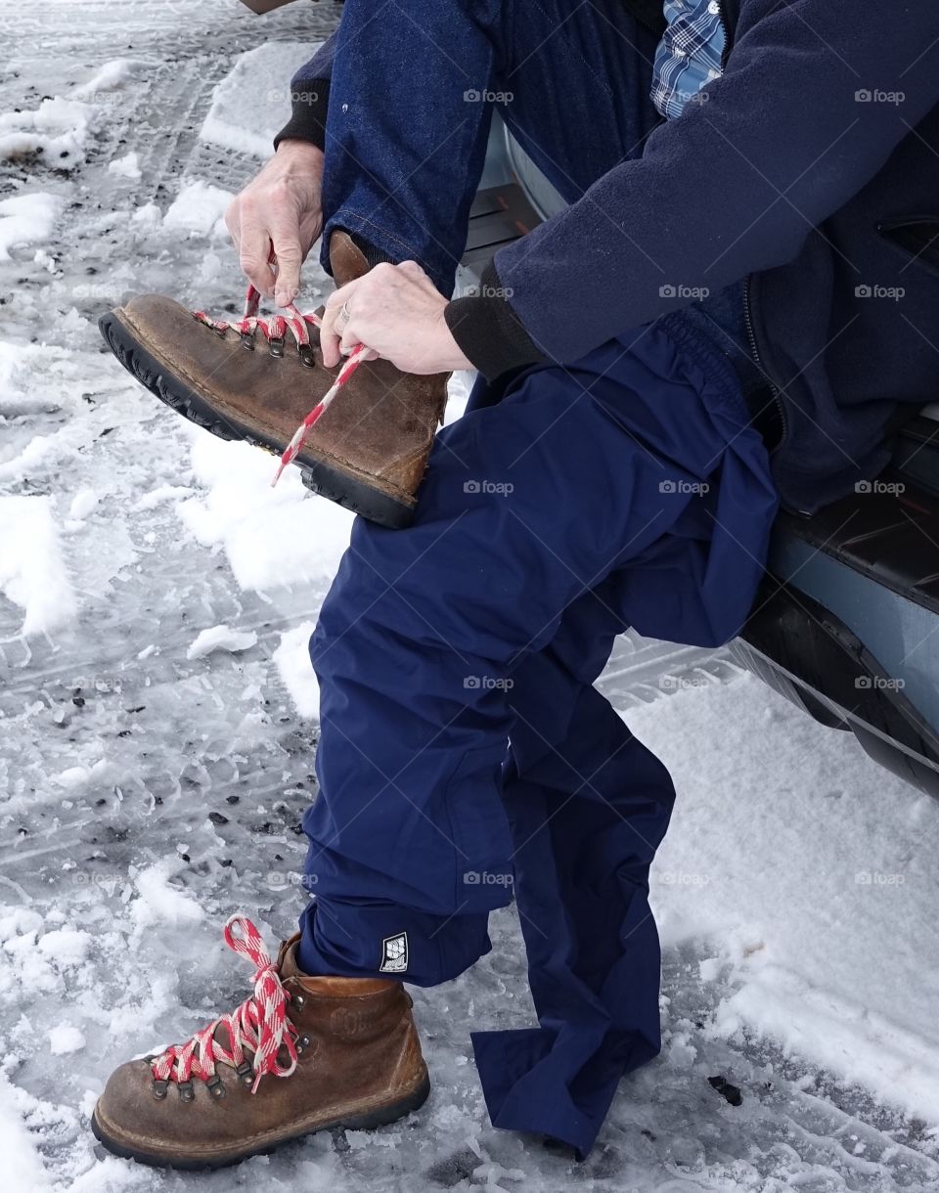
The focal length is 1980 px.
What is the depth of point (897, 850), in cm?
205.7
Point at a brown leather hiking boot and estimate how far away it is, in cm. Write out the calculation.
Pixel: (287, 391)
Endpoints: (112, 310), (424, 459)
Span in pixels = √((424 - 112)² + (459 - 310)²) = 346 px
Actual span ≈ 29.8 cm
Distance = focal length · actual span / span in pixels = 1980 · 29.8 / 346 = 170.5 cm
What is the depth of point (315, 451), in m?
1.679
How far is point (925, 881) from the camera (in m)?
2.024
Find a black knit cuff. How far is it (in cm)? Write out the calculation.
Pixel: (490, 329)
Endpoints: (471, 294), (512, 368)
Span in pixels = √((512 - 471)² + (368 - 294)²) = 85 px
Actual span ≈ 6.8 cm
Distance = focal length · actual span / span in pixels = 1980 · 6.8 / 85 = 158.4 cm
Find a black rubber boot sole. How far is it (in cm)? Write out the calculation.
Pixel: (269, 1149)
Endpoints: (113, 1154), (426, 1099)
Span in pixels = √((426 - 113)² + (1154 - 1099)²) = 318 px
Actual span ≈ 28.8 cm
Distance = focal length · actual span / span in pixels = 1980 · 28.8 / 318 = 179.3 cm
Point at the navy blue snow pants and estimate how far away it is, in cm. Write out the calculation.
Pixel: (521, 704)
Endpoints: (492, 1116), (605, 346)
Span in pixels = √((605 - 492)² + (1116 - 346)²) = 778 px
Actual span ≈ 67.0 cm
Distance = focal length · actual span / span in pixels = 1980 · 67.0 / 778 = 170.5 cm
